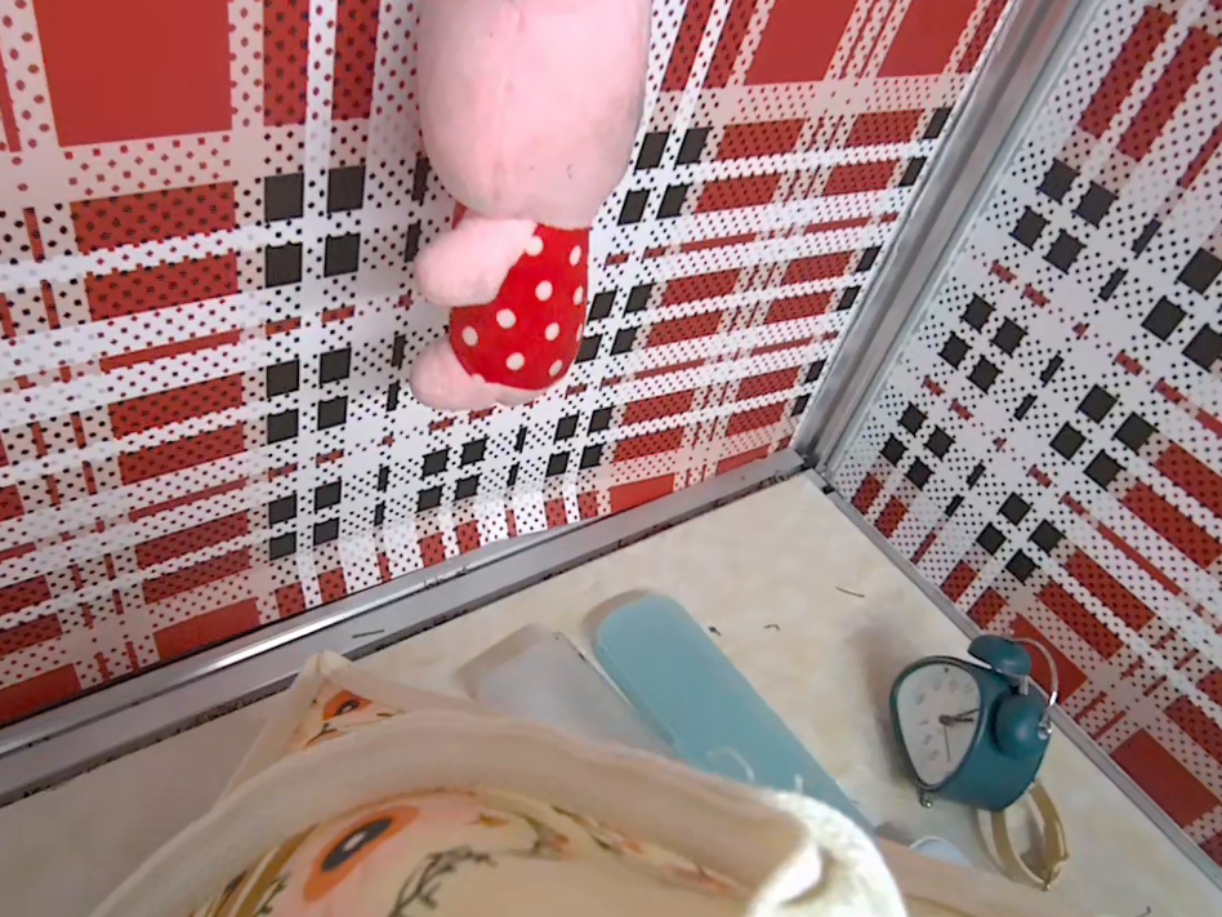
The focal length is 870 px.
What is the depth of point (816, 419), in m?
0.80
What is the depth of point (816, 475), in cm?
80.7
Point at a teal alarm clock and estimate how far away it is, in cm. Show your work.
Position in the image: (964, 704)
Edge pixels: (906, 756), (1047, 699)
Size in the image = √((1047 - 906)² + (756 - 699)²) = 152 px
Physical size ≈ 9.0 cm
Depth = focal length · physical size / size in the image = 870 · 9.0 / 152 = 51.5 cm
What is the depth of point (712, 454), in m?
0.76
